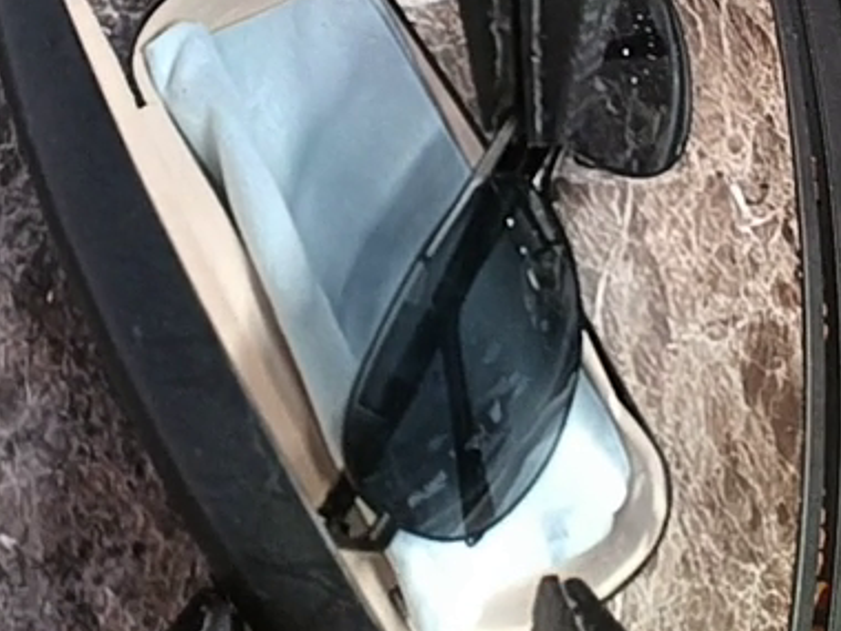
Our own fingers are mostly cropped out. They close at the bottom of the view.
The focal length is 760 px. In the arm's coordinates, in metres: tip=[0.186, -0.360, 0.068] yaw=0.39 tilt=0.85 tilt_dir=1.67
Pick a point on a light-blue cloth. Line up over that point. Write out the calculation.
Light-blue cloth: at (302, 107)
Going straight down, the gripper lands at: (393, 618)
Error right in the picture ≈ -0.007 m
Error up in the picture ≈ 0.096 m
Picture right, in the arm's axes = (cos(yaw), sin(yaw)) = (cos(0.39), sin(0.39)) = (0.925, 0.380)
Picture up, in the arm's axes = (-sin(yaw), cos(yaw)) = (-0.380, 0.925)
Move = error right × picture right + error up × picture up = -0.007 × (0.925, 0.380) + 0.096 × (-0.380, 0.925) = (-0.043, 0.086) m
New position = tip + move = (0.186, -0.360) + (-0.043, 0.086) = (0.143, -0.274) m
Distance to move = √((-0.043)² + 0.086²) = 0.096 m
Lined up before moving (within 0.02 m)? 0.096 ≥ 0.02, so no
